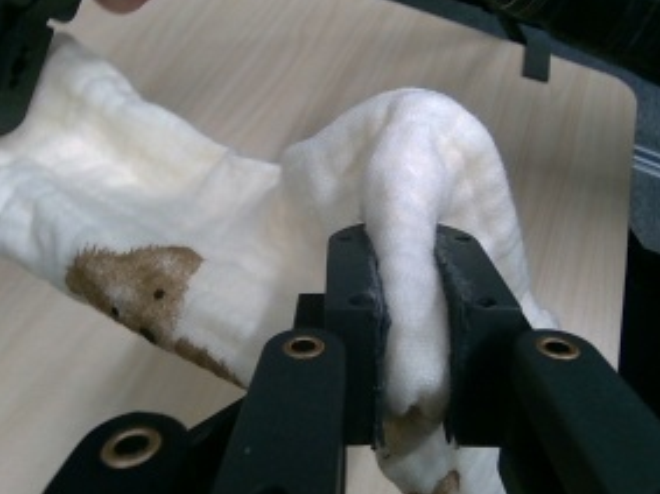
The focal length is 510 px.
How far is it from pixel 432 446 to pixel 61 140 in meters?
0.124

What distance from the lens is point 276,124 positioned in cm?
33.8

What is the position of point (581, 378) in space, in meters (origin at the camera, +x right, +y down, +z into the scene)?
(0.031, 0.016, 0.062)

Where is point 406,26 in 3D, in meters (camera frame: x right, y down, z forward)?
(0.063, -0.180, 0.407)

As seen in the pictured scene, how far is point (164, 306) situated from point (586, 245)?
0.936ft

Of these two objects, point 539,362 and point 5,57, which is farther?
point 5,57

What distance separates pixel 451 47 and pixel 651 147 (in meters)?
1.132

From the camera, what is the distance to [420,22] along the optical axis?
1.349 feet

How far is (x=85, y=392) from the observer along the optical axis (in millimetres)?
239

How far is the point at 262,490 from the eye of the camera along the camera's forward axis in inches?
1.88

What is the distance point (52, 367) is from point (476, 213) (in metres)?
0.222

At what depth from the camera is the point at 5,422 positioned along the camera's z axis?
230 mm

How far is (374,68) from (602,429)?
358 millimetres

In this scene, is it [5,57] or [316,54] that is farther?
[316,54]

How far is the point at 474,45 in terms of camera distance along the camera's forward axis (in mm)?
401

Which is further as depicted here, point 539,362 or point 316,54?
point 316,54

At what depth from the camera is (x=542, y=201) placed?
12.68 inches

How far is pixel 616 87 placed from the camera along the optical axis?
39.1cm

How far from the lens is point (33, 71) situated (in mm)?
148

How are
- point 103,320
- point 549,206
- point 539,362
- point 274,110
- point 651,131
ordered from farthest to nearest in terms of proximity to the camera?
point 651,131 → point 274,110 → point 549,206 → point 103,320 → point 539,362

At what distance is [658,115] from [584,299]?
1.338 meters

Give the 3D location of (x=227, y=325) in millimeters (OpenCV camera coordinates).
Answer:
(-18, 14, 92)

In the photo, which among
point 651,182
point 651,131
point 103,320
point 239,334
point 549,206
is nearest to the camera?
point 239,334
